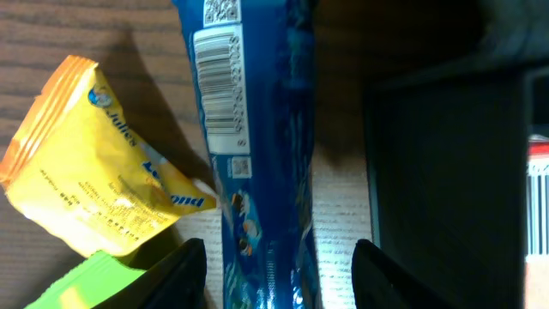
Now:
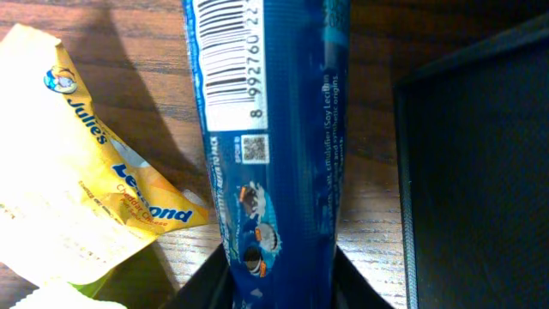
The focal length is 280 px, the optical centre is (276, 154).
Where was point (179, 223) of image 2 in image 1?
[194, 207]
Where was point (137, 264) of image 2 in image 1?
[158, 243]
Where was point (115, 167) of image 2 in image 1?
[144, 164]
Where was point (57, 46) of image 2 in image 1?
[95, 69]
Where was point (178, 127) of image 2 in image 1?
[190, 129]
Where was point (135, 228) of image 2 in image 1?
[162, 211]
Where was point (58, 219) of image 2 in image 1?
[103, 205]
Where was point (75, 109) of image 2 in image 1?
[112, 119]
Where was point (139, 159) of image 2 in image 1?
[159, 156]
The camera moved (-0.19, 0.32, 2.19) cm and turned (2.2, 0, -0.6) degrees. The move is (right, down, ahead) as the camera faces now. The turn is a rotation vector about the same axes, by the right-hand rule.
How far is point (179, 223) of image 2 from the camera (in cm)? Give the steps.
In image 1: (194, 207)
Lens distortion: small
Corrected for the turn = (194, 207) rotated by (-2.2, 0, 0.6) degrees = (193, 217)
Shift in x = 193 − 179 = 14 px
Pixels from centre = 193 − 276 = -83 px
Depth = (focal length × move right − pixels from centre × move ahead) ÷ shift = (280 × (-0.19) − (-83) × 2.19) ÷ 14 = (-53.2 − (-181.77)) ÷ 14 = 128.57 ÷ 14 = 9.2 cm
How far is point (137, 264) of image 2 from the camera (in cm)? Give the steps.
In image 1: (158, 243)
Lens distortion: small
Corrected for the turn = (158, 243) rotated by (-2.2, 0, 0.6) degrees = (155, 254)
Shift in x = 155 − 137 = 18 px
Pixels from centre = 155 − 276 = -121 px
Depth = (focal length × move right − pixels from centre × move ahead) ÷ shift = (280 × (-0.19) − (-121) × 2.19) ÷ 18 = (-53.2 − (-264.99)) ÷ 18 = 211.79 ÷ 18 = 11.8 cm
